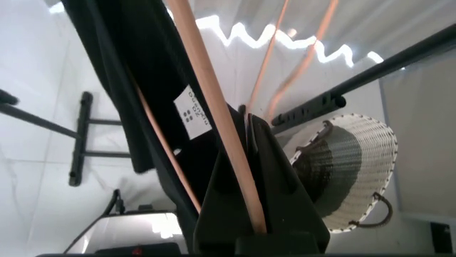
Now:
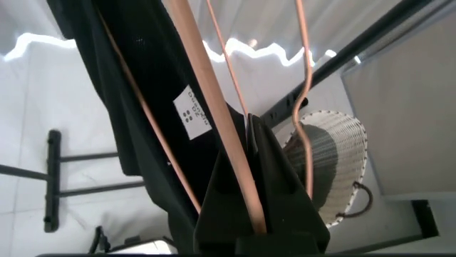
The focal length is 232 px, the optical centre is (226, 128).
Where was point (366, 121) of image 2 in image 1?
[398, 132]
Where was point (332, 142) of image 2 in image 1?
[358, 148]
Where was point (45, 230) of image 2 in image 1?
[69, 184]
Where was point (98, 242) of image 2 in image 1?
[115, 203]
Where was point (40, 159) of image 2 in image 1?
[72, 118]
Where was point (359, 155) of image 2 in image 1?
[385, 167]
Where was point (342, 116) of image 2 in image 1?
[374, 122]
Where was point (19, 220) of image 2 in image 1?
[48, 170]
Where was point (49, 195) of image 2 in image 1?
[76, 153]
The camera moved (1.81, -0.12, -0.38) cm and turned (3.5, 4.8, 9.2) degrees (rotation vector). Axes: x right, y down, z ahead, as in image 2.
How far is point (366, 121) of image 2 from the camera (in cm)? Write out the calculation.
Match in image 1: (398, 132)
Lens distortion: small
Without the rotation = (398, 132) rotated by (-3.5, -4.8, -9.2) degrees = (369, 121)
Shift in x = 369 − 366 = 3 px, too small to triangulate
Estimated depth ≈ 135.8 cm
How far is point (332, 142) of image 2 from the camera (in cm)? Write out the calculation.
Match in image 1: (358, 148)
Lens distortion: small
Without the rotation = (358, 148) rotated by (-3.5, -4.8, -9.2) degrees = (336, 142)
Shift in x = 336 − 332 = 4 px, too small to triangulate
Estimated depth ≈ 97.6 cm
